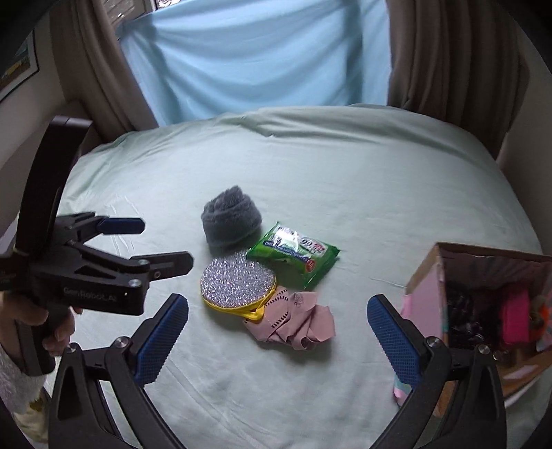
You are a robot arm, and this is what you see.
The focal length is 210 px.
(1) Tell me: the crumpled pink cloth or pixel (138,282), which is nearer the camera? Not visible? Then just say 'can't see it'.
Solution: pixel (138,282)
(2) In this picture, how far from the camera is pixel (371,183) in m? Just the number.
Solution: 0.364
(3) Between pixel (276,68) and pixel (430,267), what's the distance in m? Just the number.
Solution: 0.892
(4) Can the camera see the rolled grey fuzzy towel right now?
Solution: yes
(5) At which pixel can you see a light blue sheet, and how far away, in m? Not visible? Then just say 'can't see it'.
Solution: (242,59), 0.651m
